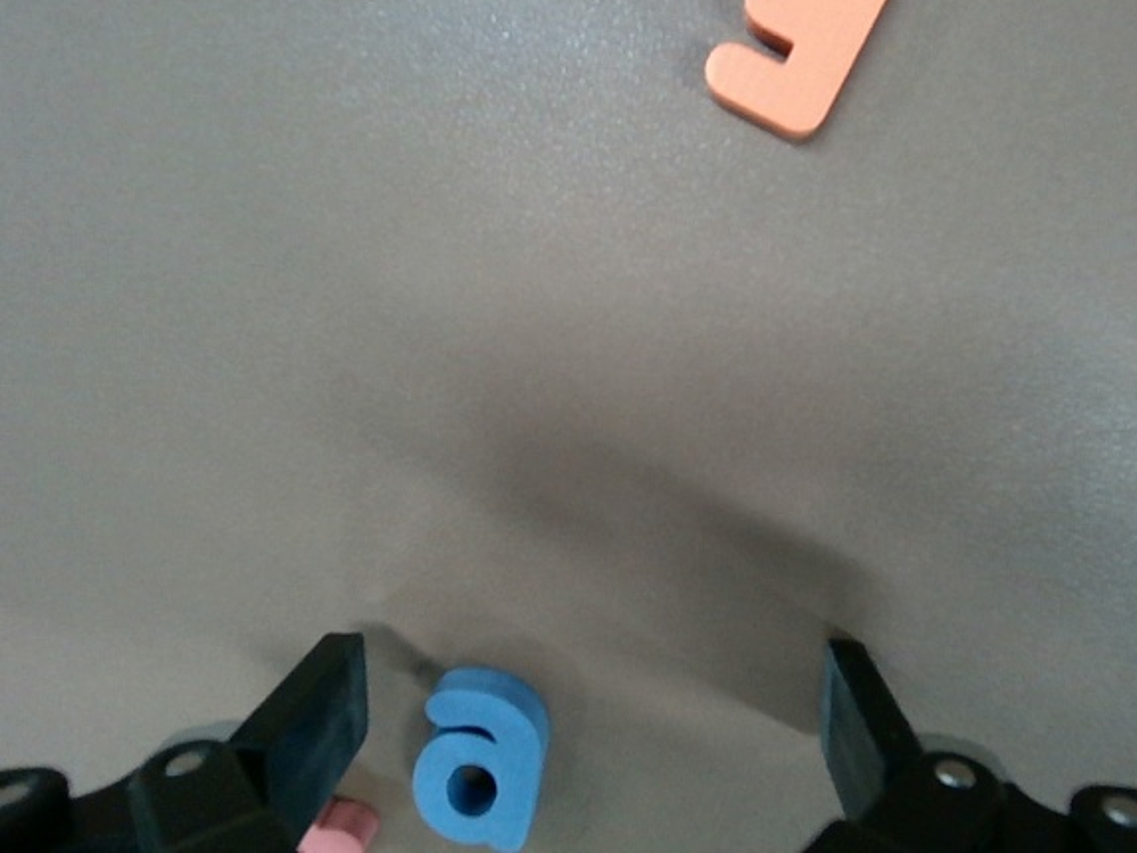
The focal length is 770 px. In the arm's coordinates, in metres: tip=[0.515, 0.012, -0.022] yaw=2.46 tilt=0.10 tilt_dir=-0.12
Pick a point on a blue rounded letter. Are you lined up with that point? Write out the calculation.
Blue rounded letter: at (479, 784)
Where the gripper would land: (593, 676)
Gap right in the image ≈ -0.021 m
Gap up in the image ≈ -0.016 m
Image right, in the arm's axes = (cos(yaw), sin(yaw)) = (cos(2.46), sin(2.46)) = (-0.777, 0.630)
Image up, in the arm's axes = (-sin(yaw), cos(yaw)) = (-0.630, -0.777)
Move = gap right * image right + gap up * image up = -0.021 * (-0.777, 0.630) + (-0.016) * (-0.630, -0.777) = (0.026, -0.001) m
Goal = tip + move = (0.515, 0.012) + (0.026, -0.001) = (0.541, 0.011) m
Distance to move = sqrt(0.026^2 + (-0.001)^2) = 0.026 m
Lined up (within 0.02 m)? 0.026 >= 0.02, so no
